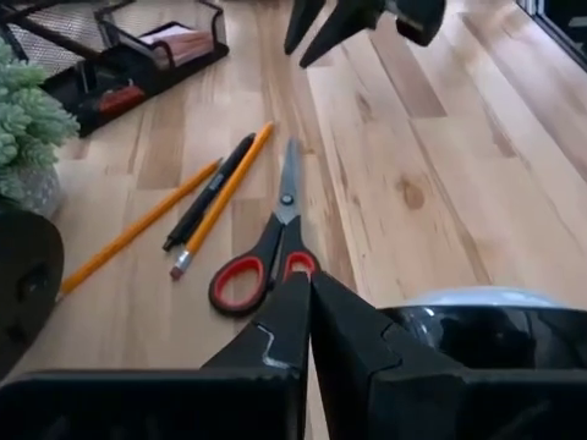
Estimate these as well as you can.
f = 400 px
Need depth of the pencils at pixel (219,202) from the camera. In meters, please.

0.324

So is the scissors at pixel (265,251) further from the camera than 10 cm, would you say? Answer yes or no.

yes

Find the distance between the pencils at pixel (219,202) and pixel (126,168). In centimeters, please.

10.1

